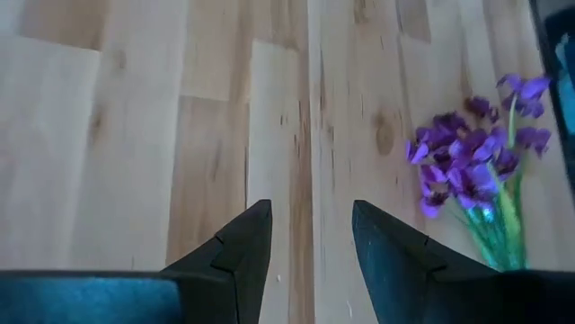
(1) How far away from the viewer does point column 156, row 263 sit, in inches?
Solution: 5.9
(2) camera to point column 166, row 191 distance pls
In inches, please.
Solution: 6.3
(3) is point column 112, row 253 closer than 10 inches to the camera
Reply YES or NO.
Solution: YES
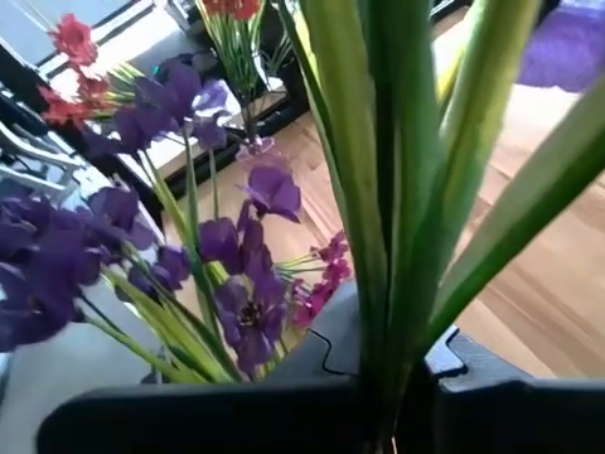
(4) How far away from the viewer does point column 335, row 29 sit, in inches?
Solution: 2.5
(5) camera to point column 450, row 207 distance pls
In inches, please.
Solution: 2.8
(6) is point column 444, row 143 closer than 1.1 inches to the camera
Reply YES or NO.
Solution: NO
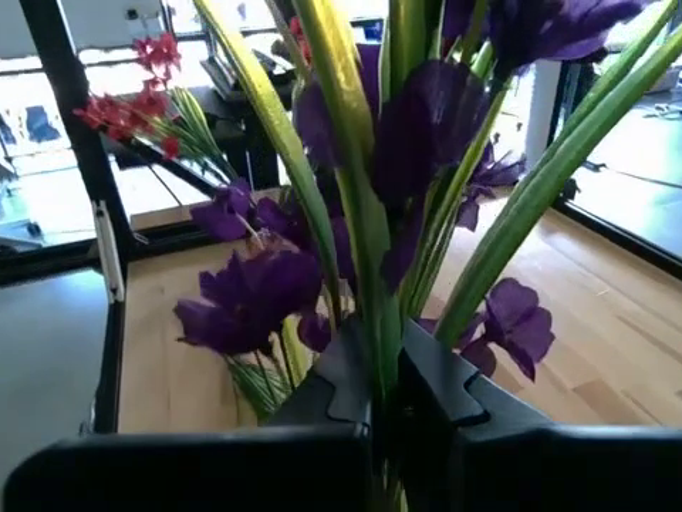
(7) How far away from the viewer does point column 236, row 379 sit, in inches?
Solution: 20.0
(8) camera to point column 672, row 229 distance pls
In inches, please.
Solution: 96.7
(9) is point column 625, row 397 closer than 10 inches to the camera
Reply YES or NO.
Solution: NO
